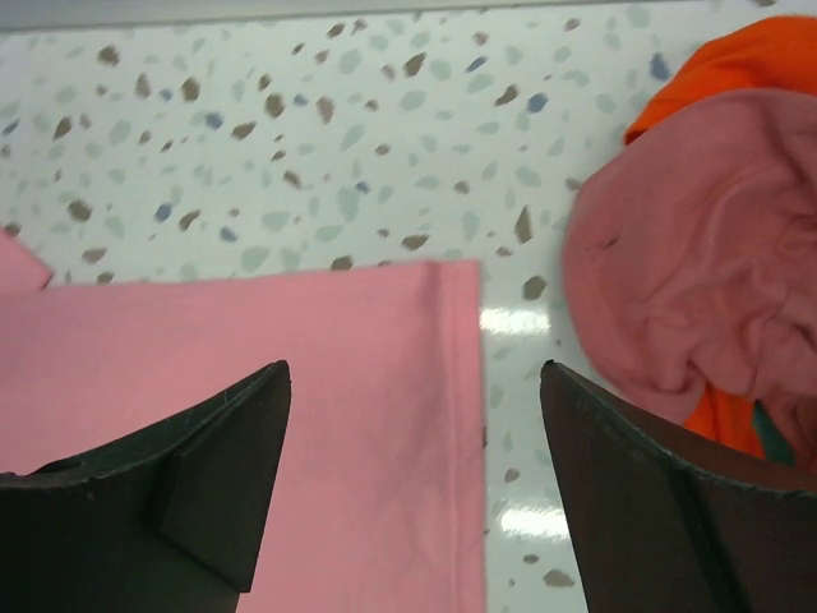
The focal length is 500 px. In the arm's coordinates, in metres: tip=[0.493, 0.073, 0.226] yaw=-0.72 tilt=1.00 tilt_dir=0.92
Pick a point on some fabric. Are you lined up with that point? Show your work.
Fabric: pixel (691, 262)
Where the gripper would land, going straight down: (448, 375)
Gap right in the image ≈ 0.132 m
Gap up in the image ≈ 0.059 m
Image right, in the arm's axes = (cos(yaw), sin(yaw)) = (cos(-0.72), sin(-0.72)) = (0.752, -0.659)
Image up, in the arm's axes = (-sin(yaw), cos(yaw)) = (0.659, 0.752)
Move = gap right × image right + gap up × image up = 0.132 × (0.752, -0.659) + 0.059 × (0.659, 0.752) = (0.138, -0.043) m
Goal = tip + move = (0.493, 0.073) + (0.138, -0.043) = (0.631, 0.030) m
Length of the move = √(0.138² + (-0.043)²) = 0.145 m
Lined up (within 0.02 m)? 0.145 ≥ 0.02, so no
